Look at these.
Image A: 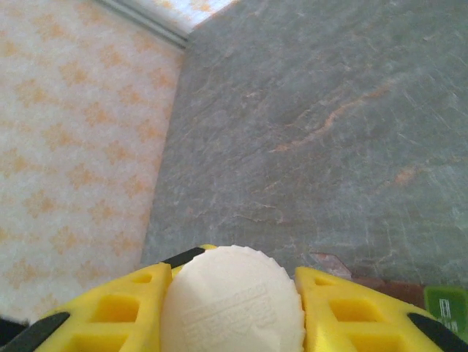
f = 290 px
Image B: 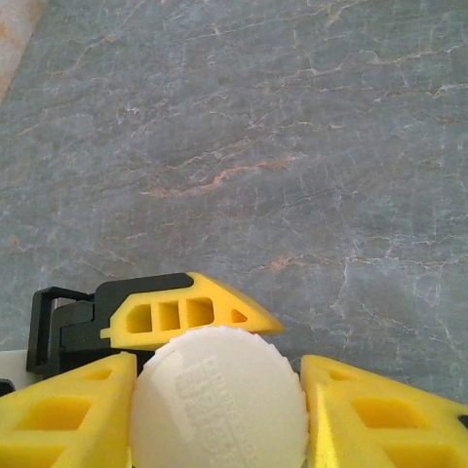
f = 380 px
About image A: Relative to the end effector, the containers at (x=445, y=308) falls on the right.
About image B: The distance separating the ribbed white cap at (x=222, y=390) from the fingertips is 1.1 cm.
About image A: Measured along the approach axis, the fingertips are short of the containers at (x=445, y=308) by 7.8 cm.
